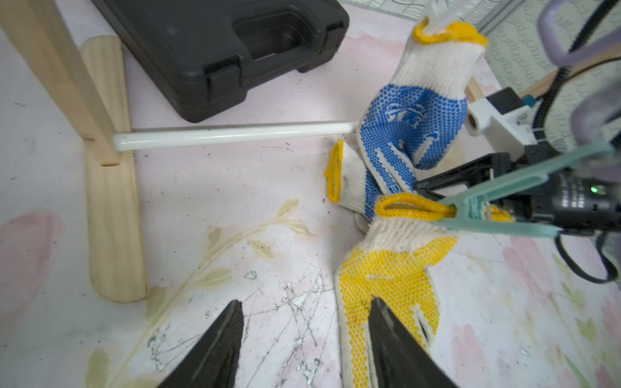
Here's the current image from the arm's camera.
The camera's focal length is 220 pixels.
(1) Suppose a laser rangefinder on the camera measures both. Which reflection returns later, the yellow glove near <386, 288> or the teal peg near <475, 208>?
Solution: the yellow glove
(2) With respect to the teal peg near <475, 208>, does a leftward slide of the gripper in the camera image move it toward it or away from it?
Solution: away from it
(3) Which way should the teal peg near <475, 208> be pushed to move it toward the nearest side edge of the photo, right or left?
Solution: right
